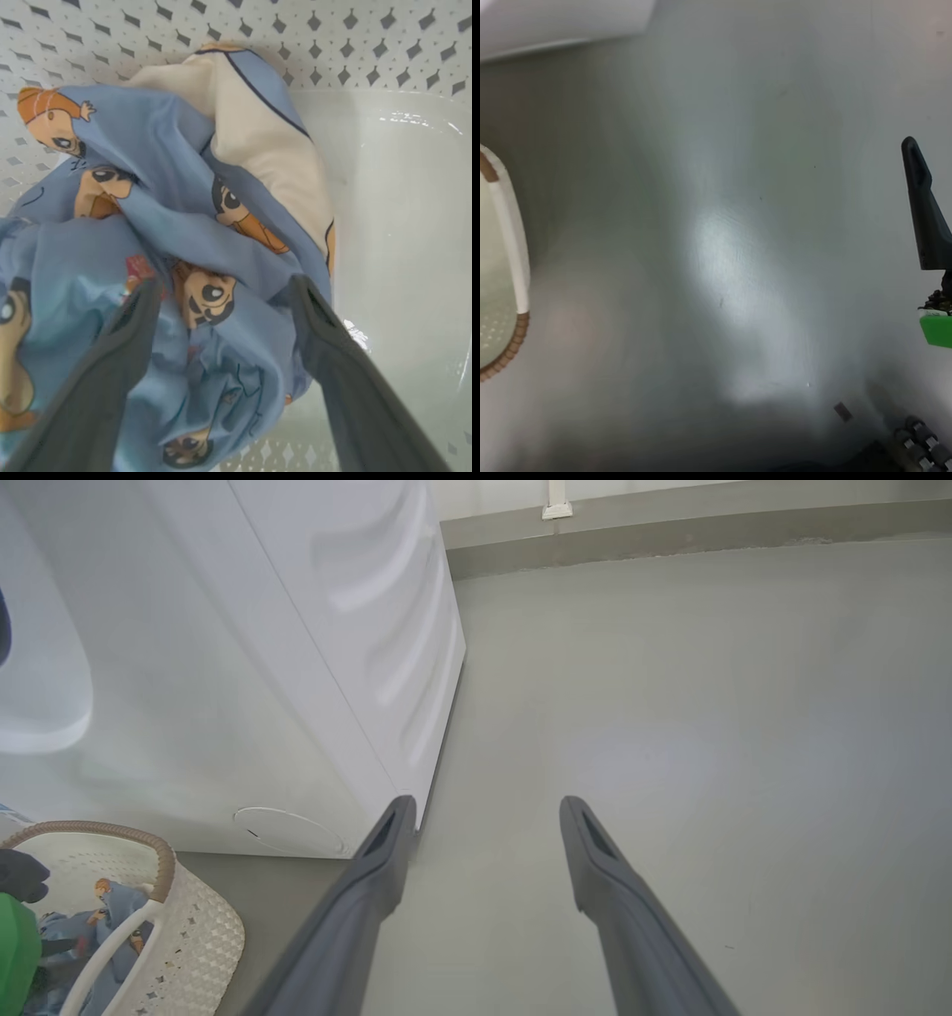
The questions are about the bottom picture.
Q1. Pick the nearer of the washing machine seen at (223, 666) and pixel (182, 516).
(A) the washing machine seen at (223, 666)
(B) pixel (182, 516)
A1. (B) pixel (182, 516)

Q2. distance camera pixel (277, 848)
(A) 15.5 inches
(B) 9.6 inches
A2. (A) 15.5 inches

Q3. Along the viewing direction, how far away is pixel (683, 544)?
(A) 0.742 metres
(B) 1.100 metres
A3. (A) 0.742 metres

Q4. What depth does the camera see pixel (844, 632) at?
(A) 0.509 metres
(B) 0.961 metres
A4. (A) 0.509 metres

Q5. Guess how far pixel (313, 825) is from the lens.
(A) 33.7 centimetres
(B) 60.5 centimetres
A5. (A) 33.7 centimetres

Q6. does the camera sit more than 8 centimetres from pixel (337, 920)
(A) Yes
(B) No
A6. (B) No

